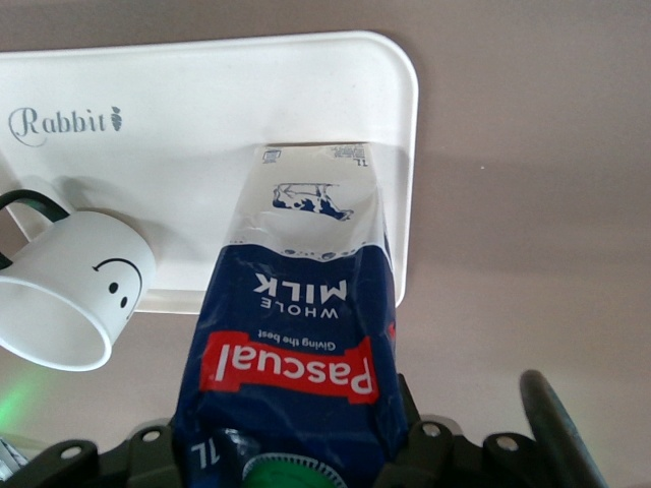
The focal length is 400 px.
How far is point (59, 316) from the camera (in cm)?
30.2
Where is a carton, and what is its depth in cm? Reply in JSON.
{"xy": [305, 295], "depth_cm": 14.6}
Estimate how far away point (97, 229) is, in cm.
28.8
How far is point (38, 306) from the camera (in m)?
0.29
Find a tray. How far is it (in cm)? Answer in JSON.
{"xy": [203, 122], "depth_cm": 25.2}
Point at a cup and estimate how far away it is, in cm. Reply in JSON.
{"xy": [72, 295], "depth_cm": 24.4}
